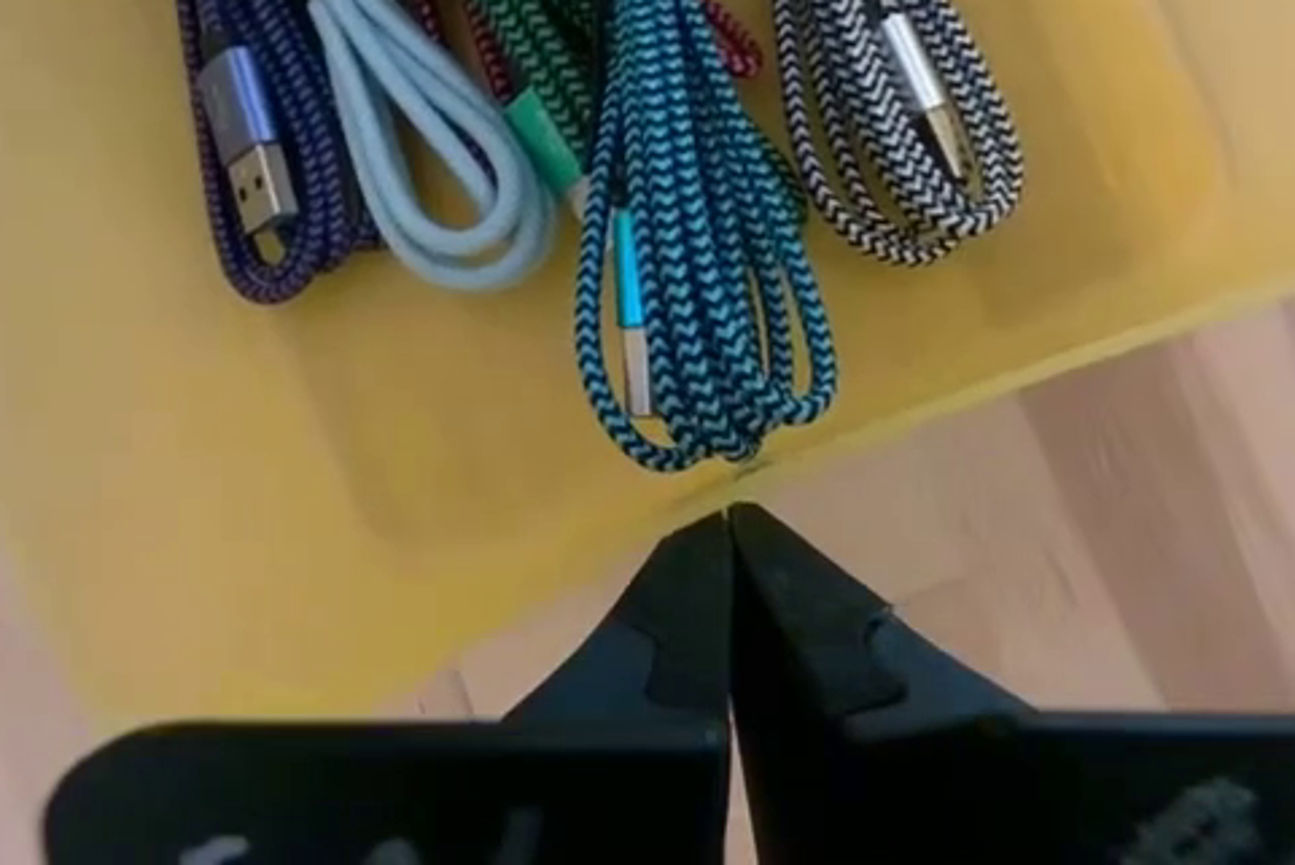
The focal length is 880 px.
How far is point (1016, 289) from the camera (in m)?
0.156
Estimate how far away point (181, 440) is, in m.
0.166
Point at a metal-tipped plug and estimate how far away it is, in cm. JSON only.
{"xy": [924, 87], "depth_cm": 13.5}
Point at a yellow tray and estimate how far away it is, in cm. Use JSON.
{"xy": [289, 486], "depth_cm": 16.4}
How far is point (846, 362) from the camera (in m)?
0.158
